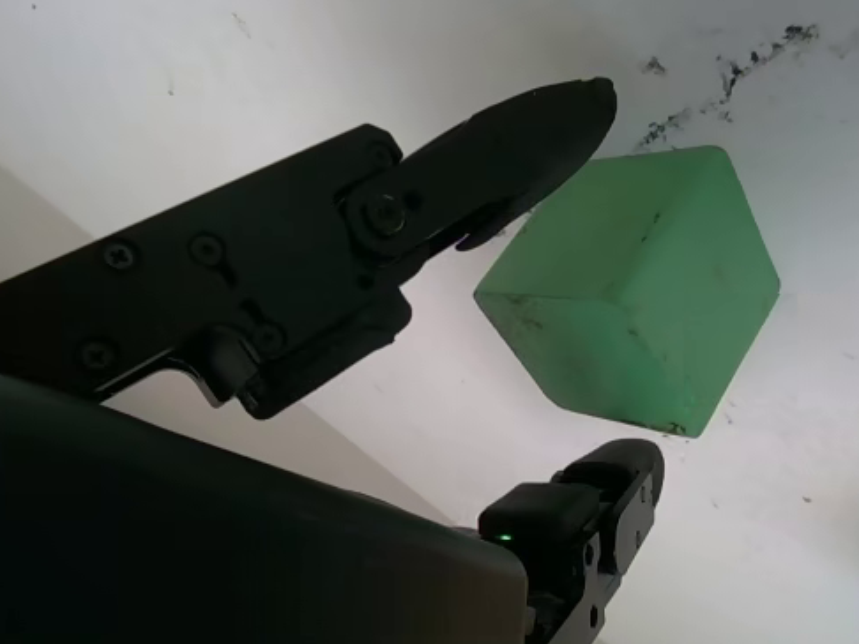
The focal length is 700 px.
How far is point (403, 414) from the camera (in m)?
0.52
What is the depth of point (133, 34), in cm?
28.2
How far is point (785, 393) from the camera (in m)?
0.21
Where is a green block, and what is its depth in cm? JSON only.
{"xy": [635, 289], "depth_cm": 14.1}
